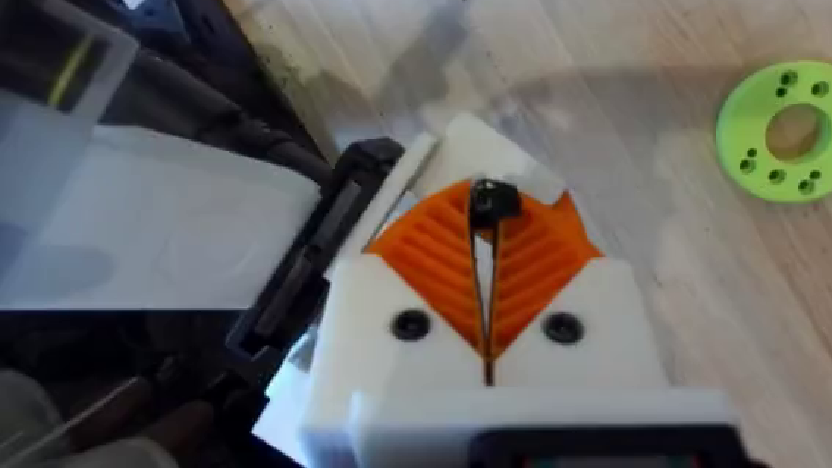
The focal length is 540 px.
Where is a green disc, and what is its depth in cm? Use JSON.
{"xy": [813, 84], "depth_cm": 32.3}
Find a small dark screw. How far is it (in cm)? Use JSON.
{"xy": [413, 322], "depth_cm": 14.1}
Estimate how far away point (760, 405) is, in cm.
37.7
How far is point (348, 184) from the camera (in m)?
0.20
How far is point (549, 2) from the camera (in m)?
0.36
